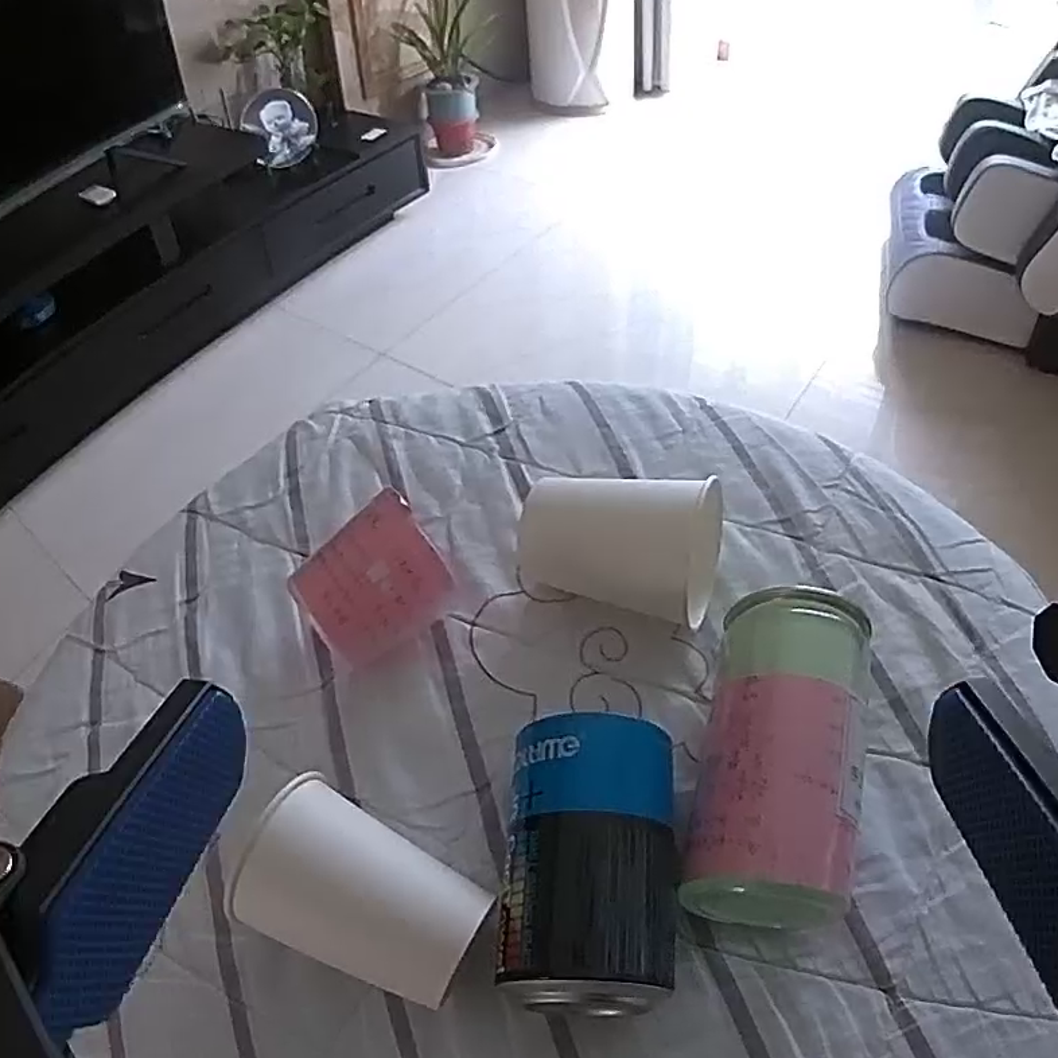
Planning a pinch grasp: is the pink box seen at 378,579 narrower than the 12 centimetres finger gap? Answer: Yes
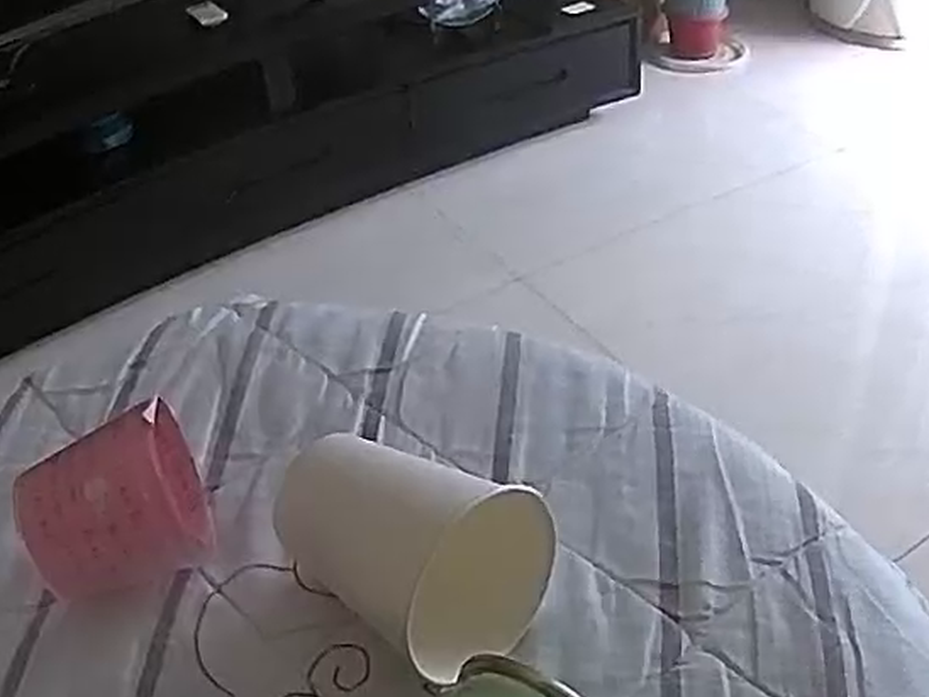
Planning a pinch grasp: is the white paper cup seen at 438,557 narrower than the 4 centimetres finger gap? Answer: No
